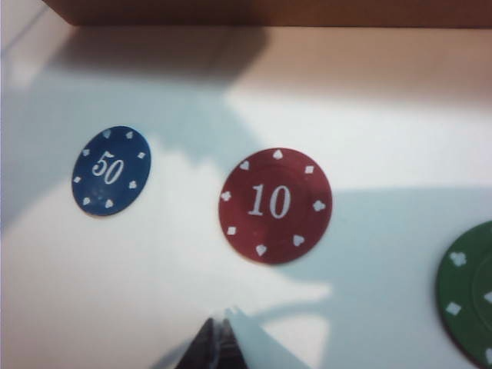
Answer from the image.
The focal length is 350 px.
Align with the chip located at (275, 196): left or right? Right.
Would you say the end effector should go up or down, in its camera view, to point directly at the chip located at (275, 196)? Up.
What depth does the camera see the chip located at (275, 196) at in inches? No need to be exact. 5 inches.
